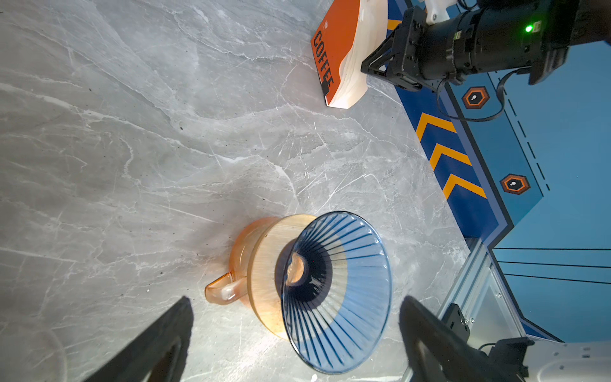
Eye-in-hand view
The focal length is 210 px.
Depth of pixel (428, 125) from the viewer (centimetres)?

55.3

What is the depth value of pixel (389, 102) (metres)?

0.485

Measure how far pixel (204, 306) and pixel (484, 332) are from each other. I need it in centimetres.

61.2

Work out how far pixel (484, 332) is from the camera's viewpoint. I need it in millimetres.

486

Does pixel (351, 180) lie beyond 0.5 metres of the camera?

No.

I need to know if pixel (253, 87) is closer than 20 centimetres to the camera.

No.

